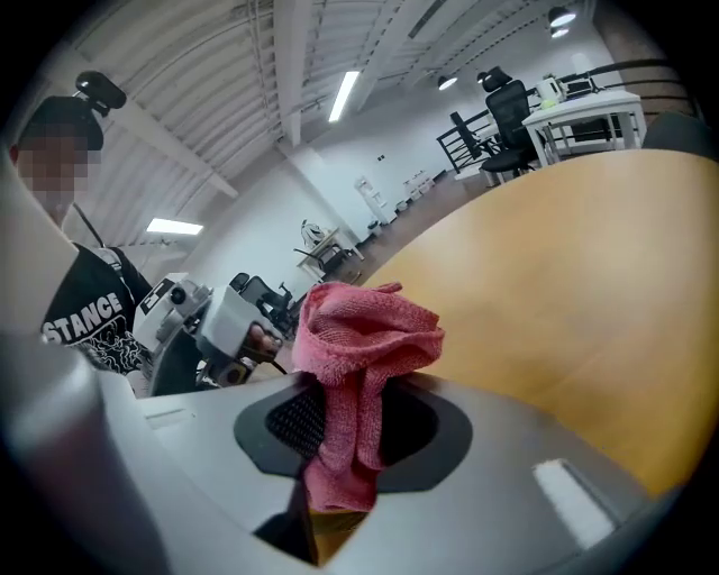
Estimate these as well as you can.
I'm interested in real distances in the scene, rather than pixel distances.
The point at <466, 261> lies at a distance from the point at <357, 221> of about 374.7 cm.
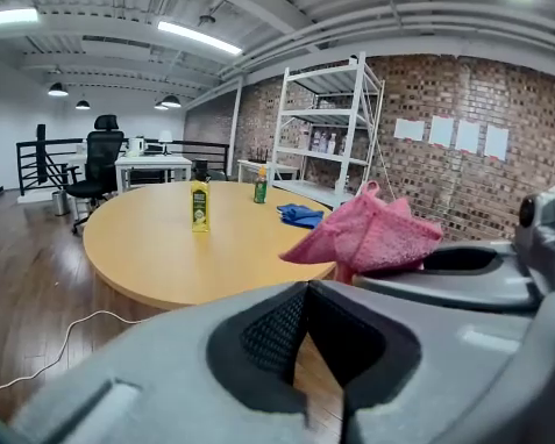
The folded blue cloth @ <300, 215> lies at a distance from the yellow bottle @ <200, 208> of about 33.7 cm.
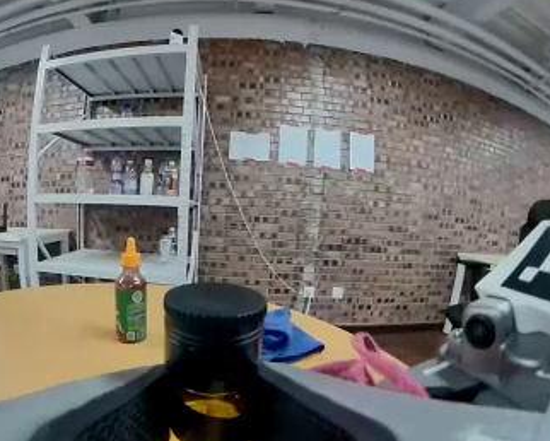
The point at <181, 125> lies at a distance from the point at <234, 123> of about 72.4 cm.
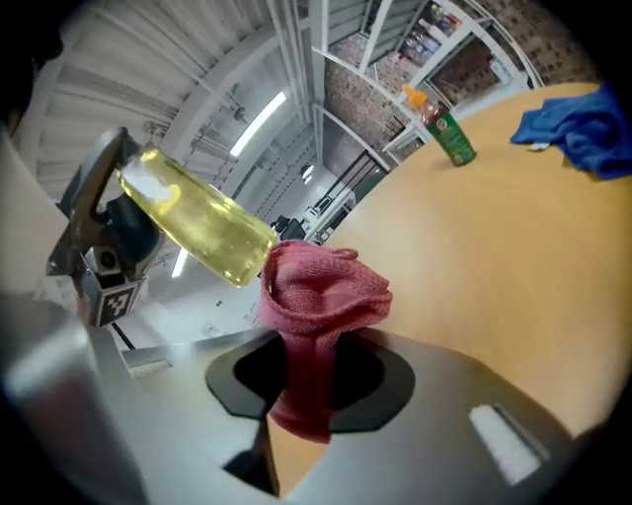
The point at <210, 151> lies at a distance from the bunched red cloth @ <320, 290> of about 315.7 cm.
